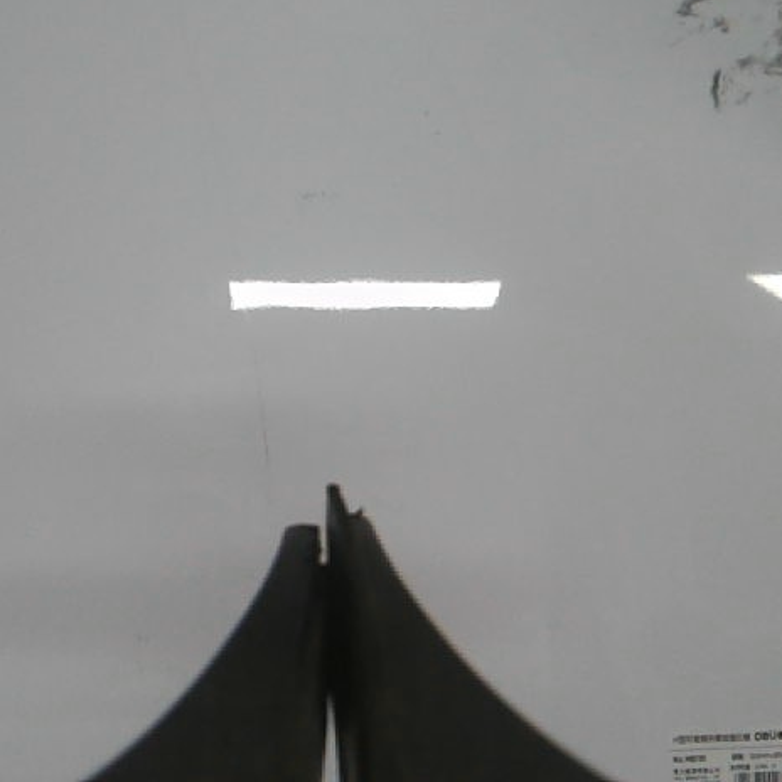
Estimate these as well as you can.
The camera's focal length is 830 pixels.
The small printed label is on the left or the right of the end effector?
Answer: right
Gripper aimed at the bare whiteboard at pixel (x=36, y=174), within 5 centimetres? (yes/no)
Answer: no
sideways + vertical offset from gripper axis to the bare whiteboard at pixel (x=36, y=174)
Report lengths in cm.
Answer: left: 11.1 centimetres and up: 2.5 centimetres
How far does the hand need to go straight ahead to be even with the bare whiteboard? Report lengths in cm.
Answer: 22.4 centimetres
